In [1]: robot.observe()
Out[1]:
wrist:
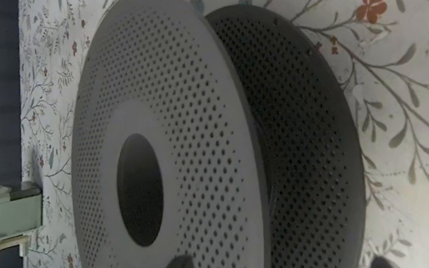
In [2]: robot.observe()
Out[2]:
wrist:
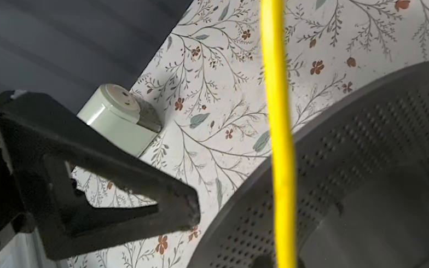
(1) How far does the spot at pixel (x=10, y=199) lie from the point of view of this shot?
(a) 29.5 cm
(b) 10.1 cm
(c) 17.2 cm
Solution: c
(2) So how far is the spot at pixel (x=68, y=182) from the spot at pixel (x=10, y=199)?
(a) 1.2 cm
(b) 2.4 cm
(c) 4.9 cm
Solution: b
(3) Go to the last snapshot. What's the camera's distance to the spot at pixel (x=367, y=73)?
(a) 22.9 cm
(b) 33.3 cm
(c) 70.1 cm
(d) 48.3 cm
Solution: b
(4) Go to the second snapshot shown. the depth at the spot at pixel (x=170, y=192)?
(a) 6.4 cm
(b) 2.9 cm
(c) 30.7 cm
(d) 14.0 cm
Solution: d
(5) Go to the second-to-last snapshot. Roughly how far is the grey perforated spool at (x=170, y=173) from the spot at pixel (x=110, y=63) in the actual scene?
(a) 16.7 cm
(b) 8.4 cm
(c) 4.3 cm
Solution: b
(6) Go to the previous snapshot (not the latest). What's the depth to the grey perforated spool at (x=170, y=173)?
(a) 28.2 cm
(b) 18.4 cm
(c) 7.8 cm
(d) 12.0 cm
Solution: b
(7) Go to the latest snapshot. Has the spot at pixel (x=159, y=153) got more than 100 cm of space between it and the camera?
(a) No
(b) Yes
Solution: a
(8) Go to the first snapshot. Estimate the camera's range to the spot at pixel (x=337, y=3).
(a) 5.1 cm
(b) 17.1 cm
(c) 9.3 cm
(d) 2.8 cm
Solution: b
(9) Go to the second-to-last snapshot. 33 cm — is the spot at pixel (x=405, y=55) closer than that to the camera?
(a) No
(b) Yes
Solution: b
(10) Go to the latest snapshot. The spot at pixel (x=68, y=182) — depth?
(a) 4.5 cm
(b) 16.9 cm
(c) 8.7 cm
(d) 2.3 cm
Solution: b
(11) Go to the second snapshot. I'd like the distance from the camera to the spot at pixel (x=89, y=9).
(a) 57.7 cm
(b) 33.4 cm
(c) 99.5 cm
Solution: a
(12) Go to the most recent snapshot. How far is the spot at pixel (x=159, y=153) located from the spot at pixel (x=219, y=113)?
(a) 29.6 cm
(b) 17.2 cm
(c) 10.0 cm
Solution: c
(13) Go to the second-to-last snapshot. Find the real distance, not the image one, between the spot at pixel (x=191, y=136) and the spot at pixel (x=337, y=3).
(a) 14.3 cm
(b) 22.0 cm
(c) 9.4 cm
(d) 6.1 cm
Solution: c
